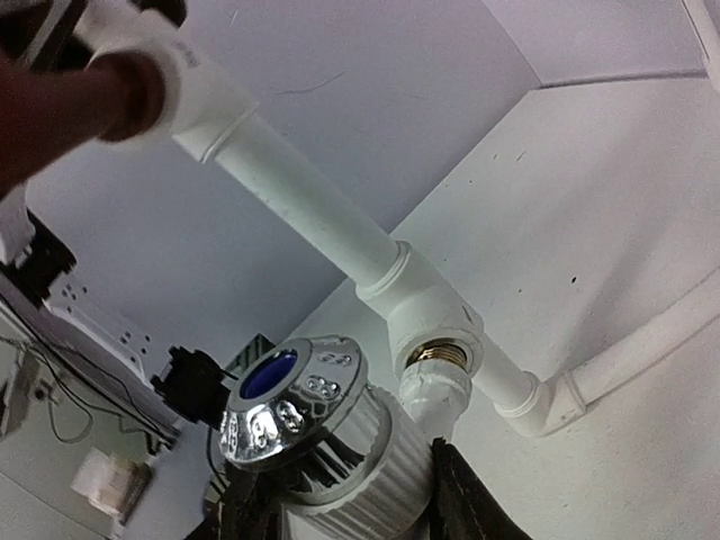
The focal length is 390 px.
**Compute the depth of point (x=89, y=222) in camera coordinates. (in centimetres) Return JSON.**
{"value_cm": 57.1}

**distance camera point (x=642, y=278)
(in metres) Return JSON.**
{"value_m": 0.244}

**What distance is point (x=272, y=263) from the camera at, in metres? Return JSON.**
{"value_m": 0.663}

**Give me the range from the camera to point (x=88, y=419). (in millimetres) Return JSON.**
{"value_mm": 703}

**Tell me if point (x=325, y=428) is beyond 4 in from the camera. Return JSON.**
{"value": false}

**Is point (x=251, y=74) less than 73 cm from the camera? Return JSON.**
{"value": true}

